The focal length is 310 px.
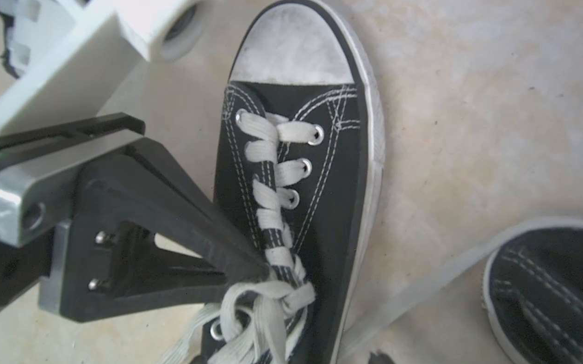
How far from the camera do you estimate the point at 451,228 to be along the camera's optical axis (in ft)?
0.491

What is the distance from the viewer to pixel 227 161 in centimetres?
15.9

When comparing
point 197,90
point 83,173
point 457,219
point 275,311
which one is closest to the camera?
point 83,173

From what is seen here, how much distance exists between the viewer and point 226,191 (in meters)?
0.160

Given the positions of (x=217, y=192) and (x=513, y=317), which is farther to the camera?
(x=217, y=192)

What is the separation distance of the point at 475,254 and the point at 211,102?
17.4 centimetres

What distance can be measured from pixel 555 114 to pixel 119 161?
18.8cm

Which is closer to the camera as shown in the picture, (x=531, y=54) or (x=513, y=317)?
(x=513, y=317)

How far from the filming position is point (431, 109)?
0.162 metres

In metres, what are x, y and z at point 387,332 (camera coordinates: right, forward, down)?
(0.046, 0.150, 0.067)

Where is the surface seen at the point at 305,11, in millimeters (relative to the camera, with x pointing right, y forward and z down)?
(7, 156, -80)

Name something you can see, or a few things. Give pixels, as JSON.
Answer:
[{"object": "white laces", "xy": [275, 291]}]

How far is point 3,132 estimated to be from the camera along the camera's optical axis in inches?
3.79

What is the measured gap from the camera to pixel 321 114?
148 mm

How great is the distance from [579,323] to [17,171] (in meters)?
0.166

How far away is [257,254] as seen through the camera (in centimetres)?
13.0

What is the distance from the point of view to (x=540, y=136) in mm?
145
